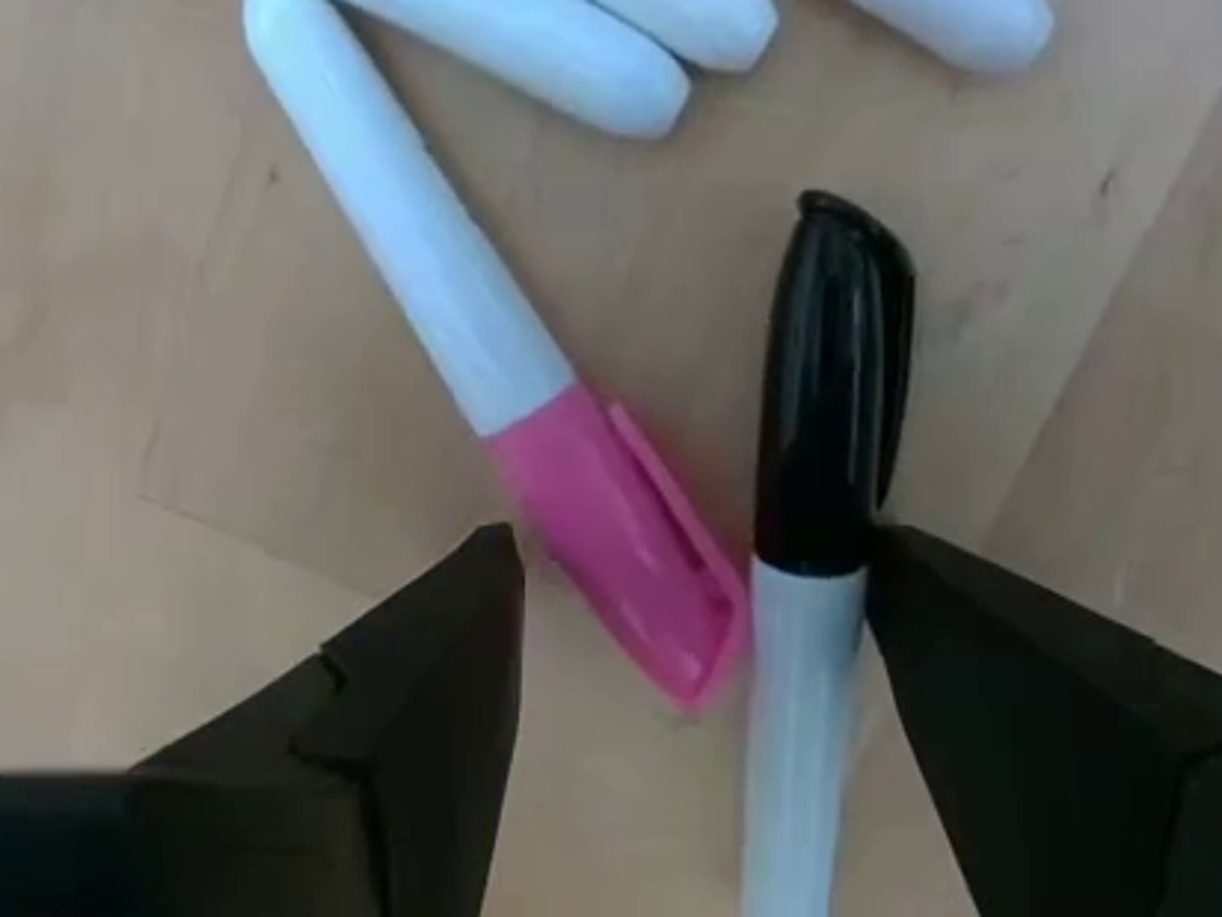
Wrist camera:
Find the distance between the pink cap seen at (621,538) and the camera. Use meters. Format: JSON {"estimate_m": 0.101}
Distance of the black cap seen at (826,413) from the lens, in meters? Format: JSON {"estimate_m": 0.095}
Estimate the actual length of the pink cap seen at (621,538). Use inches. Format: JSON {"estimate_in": 1.4}
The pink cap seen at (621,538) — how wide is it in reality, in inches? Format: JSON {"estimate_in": 0.6}
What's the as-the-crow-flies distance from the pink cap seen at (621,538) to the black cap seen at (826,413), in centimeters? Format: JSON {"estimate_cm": 2.5}
